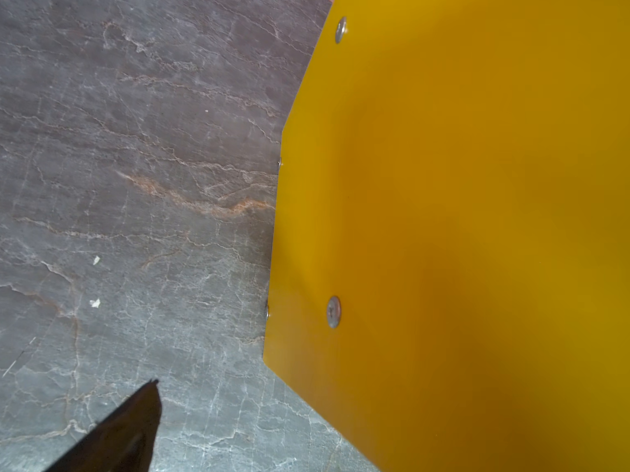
> Checking: how far is the surface at (6,79) from my camera right now?
[a] 5 in
[b] 8 in
[c] 3 in
[d] 2 in
[b] 8 in
> Answer this for the image: the surface at (187,56) closer to the camera than the surface at (11,288)?
[a] No
[b] Yes
[a] No
> how far the surface at (246,21) from the surface at (125,422)
[a] 13 in
[b] 8 in
[a] 13 in
> Which is closer to where the photo was taken from, the surface at (68,409) or the surface at (246,21)?
[a] the surface at (246,21)
[b] the surface at (68,409)
[b] the surface at (68,409)
> Relative to the camera, is the surface at (172,206) nearer than the surface at (125,422)?
[a] Yes
[b] No
[b] No
> what is distance between the surface at (6,79) and the surface at (11,288)
[a] 11 in
[b] 6 in
[b] 6 in
> how far away is the surface at (172,206) from the surface at (68,409)
[a] 3 in
[b] 6 in
[c] 1 in
[b] 6 in
